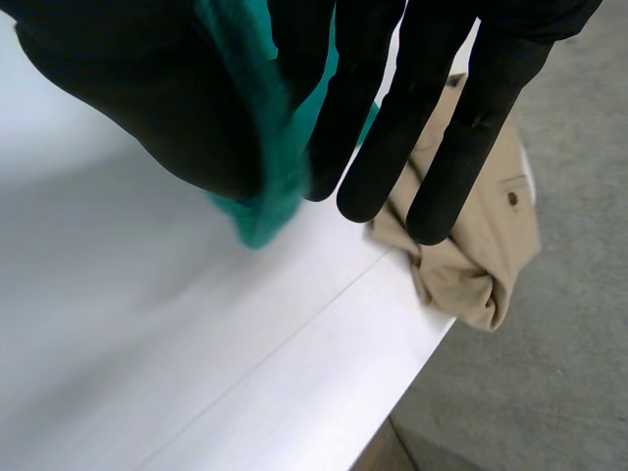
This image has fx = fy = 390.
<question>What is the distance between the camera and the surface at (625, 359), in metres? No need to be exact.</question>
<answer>The camera is 0.74 m from the surface at (625, 359).</answer>
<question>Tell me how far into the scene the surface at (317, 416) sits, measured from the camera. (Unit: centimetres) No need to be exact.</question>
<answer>Maybe 31 cm.</answer>
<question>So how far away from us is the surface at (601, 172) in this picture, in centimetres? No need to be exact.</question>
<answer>Around 63 cm.</answer>
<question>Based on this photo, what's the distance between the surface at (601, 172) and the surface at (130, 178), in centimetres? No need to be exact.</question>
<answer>Around 71 cm, point to point.</answer>
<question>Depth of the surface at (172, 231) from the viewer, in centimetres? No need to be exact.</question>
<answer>Maybe 25 cm.</answer>
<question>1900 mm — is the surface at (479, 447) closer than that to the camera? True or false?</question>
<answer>True</answer>
